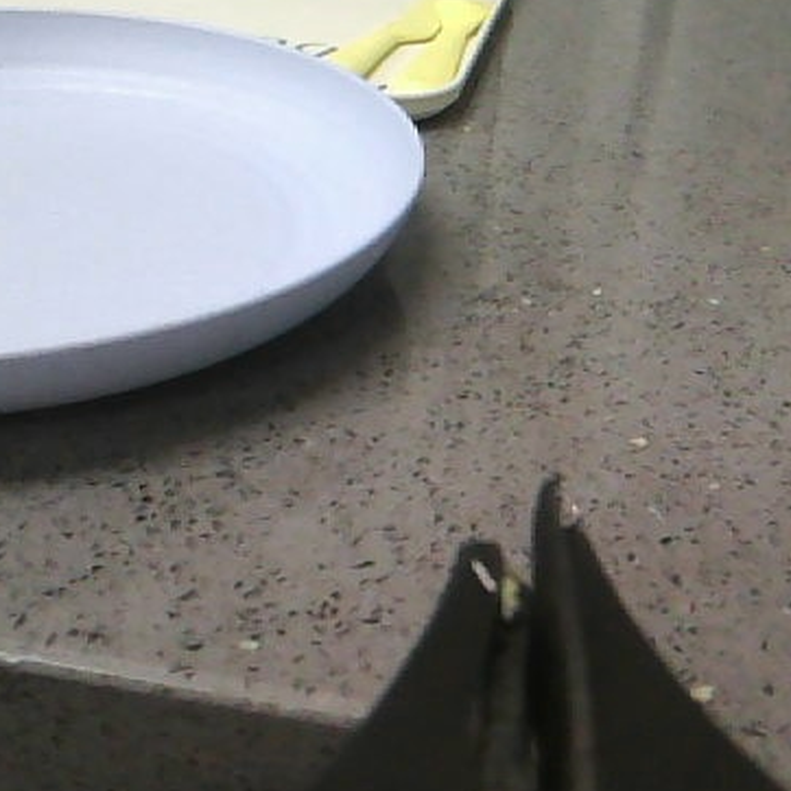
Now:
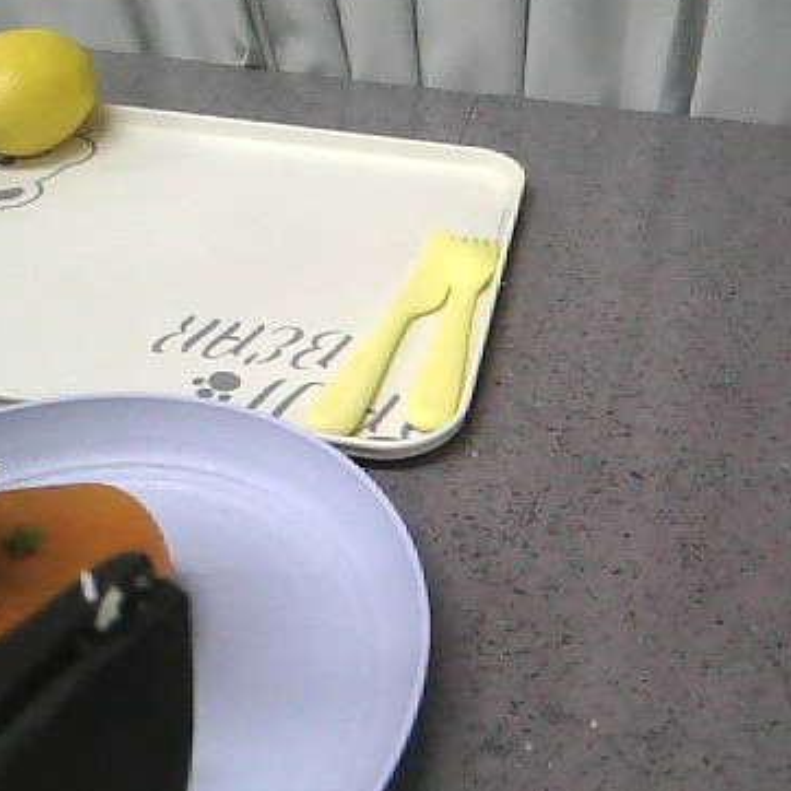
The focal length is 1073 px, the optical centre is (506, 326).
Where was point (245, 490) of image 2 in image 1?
[223, 108]
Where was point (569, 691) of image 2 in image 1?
[569, 272]
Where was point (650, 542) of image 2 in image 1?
[652, 193]
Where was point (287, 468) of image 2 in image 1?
[270, 83]
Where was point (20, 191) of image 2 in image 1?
out of view
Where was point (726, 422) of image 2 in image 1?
[728, 132]
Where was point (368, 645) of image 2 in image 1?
[354, 205]
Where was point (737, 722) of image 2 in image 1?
[749, 303]
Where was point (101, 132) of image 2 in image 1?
out of view
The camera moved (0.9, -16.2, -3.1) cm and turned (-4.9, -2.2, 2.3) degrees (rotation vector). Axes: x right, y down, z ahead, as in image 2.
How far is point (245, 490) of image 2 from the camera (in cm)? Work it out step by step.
In image 1: (223, 108)
Lens distortion: small
Without the rotation = (223, 108) rotated by (4.9, 2.2, -2.3) degrees = (251, 24)
Shift in y = 24 - 490 = -466 px
Pixels from centre = 24 - 326 = -302 px
Depth = (focal length · move down - pixels from centre · move ahead) / shift = (1073 · (-16.2) - (-302) · (-3.1)) / (-466) = (-17382.6 - 936.2) / (-466) = -18318.8 / (-466) = 39.3 cm
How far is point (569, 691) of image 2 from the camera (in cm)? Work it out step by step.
In image 1: (569, 272)
Lens distortion: small
Without the rotation = (569, 272) rotated by (4.9, 2.2, -2.3) degrees = (607, 176)
Shift in y = 176 - 691 = -515 px
Pixels from centre = 176 - 326 = -150 px
Depth = (focal length · move down - pixels from centre · move ahead) / shift = (1073 · (-16.2) - (-150) · (-3.1)) / (-515) = (-17382.6 - 465) / (-515) = -17847.6 / (-515) = 34.7 cm
